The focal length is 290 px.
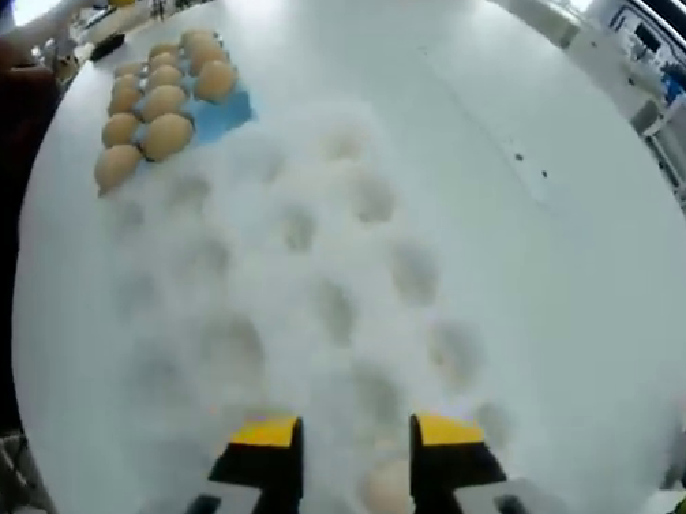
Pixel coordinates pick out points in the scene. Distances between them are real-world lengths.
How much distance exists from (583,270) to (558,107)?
291 mm

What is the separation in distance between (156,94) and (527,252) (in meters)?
0.327

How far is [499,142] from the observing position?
0.239m

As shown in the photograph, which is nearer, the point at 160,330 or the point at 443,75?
the point at 160,330

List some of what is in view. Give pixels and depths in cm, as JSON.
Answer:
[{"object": "white table", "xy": [529, 274], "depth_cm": 18.5}, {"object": "egg tray", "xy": [225, 113], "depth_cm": 19.5}]

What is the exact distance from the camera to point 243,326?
0.137m

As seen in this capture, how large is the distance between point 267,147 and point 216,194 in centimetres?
4.7

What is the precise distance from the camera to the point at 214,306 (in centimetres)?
14.0

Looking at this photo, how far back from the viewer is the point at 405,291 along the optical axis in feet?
0.525

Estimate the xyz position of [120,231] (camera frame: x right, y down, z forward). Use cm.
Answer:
(-15.0, -2.1, 15.1)

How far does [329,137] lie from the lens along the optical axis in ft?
0.617

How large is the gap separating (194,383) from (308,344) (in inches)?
2.73

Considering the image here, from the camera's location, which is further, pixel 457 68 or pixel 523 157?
pixel 457 68

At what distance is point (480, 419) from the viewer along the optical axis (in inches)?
5.68

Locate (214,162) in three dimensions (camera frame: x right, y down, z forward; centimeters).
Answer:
(-8.4, -6.3, 16.9)

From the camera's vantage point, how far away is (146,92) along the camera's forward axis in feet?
0.620

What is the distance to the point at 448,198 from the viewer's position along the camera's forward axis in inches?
8.01

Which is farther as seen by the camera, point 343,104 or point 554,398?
point 343,104
